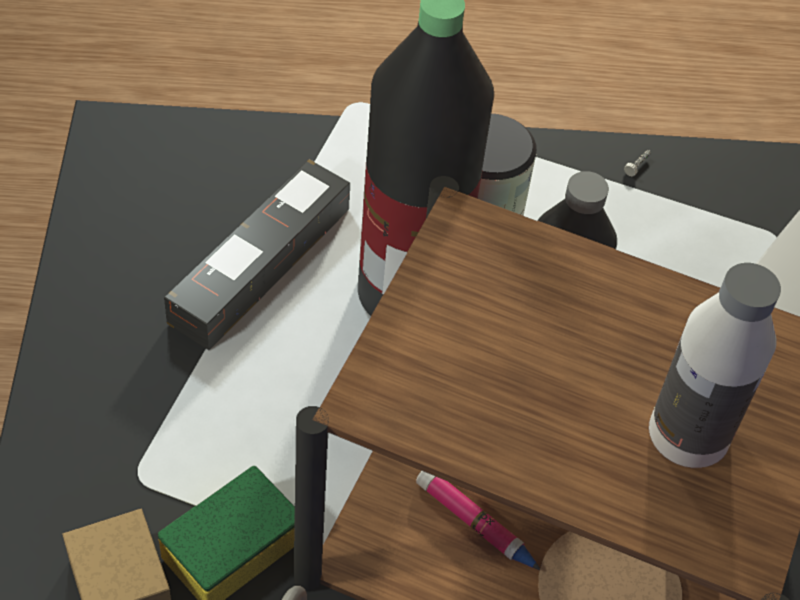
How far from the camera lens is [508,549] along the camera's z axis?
1.023 meters

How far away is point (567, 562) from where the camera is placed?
3.379 feet

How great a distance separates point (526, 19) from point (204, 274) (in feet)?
5.323

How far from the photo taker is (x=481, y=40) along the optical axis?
2.586 metres

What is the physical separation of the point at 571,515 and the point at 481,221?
227mm

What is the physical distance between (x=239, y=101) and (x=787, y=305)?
144.2 cm

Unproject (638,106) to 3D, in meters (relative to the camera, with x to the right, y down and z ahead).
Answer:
(0.423, -0.343, 2.508)

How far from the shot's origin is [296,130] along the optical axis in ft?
4.243

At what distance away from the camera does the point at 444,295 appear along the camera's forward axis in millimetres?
917

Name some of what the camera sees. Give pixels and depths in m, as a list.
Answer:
- marker (476, 518): 1.035 m

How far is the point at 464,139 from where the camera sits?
99.1 centimetres

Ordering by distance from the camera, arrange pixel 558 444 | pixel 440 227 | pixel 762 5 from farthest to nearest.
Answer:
pixel 762 5 → pixel 440 227 → pixel 558 444

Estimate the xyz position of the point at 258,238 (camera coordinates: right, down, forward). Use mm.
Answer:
(-116, -51, 1163)

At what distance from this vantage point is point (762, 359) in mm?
770

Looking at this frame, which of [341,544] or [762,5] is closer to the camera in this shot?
[341,544]

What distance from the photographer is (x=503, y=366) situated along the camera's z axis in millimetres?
886

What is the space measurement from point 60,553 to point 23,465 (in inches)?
3.21

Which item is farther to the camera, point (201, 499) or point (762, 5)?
point (762, 5)
